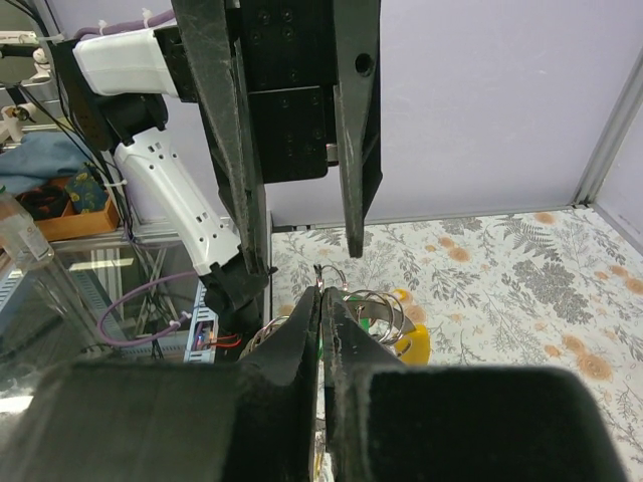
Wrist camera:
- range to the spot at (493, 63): 70.3 centimetres
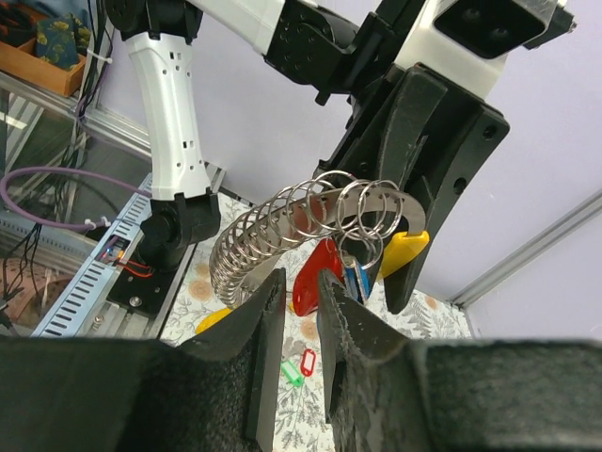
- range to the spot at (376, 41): 27.7 centimetres
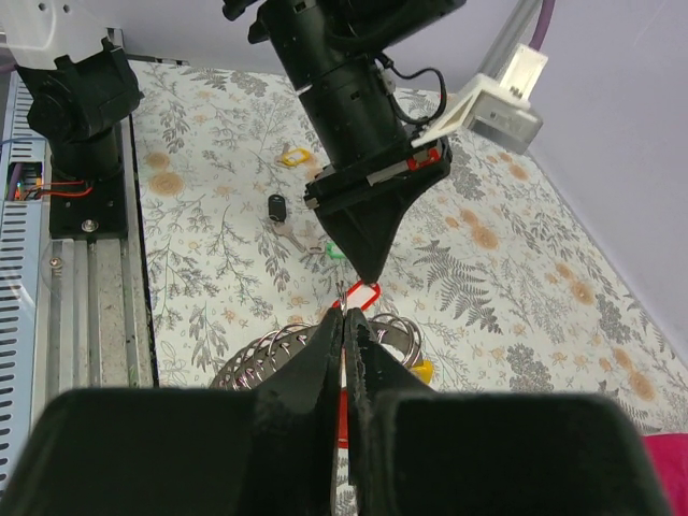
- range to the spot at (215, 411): 3.3 centimetres
